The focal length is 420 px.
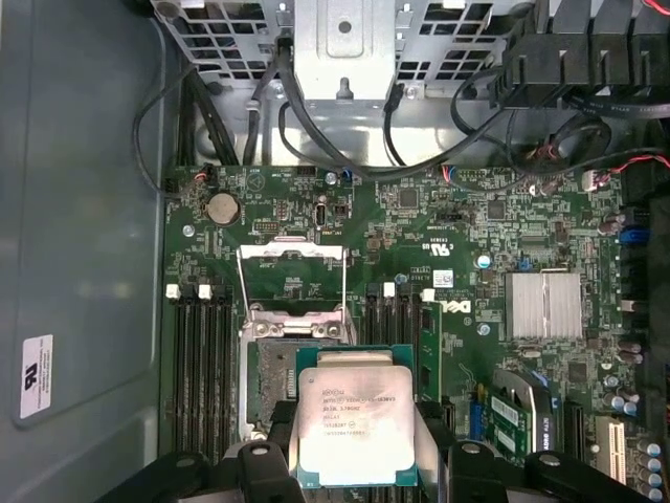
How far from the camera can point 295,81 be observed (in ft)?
0.670

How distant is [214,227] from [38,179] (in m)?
0.123

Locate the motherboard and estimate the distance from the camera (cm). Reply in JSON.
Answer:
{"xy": [492, 241], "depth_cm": 27.4}

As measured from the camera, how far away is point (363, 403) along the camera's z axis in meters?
0.154

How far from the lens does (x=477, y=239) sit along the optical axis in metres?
0.274

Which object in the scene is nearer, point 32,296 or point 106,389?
point 32,296

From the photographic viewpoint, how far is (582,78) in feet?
0.667

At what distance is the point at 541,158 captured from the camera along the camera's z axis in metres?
0.271

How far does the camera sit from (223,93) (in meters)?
0.299

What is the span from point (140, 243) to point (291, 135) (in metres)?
0.124

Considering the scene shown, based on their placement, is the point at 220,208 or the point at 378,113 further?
the point at 378,113

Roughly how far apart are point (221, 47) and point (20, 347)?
19.2 centimetres

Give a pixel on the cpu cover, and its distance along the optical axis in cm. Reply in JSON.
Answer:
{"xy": [292, 278], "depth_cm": 27.4}

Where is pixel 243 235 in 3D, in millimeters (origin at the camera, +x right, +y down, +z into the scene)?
(-59, -14, 276)

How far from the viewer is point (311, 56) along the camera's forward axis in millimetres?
198

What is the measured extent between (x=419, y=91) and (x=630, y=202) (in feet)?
0.522

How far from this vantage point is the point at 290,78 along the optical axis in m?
0.209

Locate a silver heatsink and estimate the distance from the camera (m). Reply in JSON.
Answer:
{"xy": [543, 304], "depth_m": 0.260}

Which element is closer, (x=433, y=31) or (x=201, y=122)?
(x=433, y=31)

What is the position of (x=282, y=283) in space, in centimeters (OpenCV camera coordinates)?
(-3.3, 1.8, 27.4)
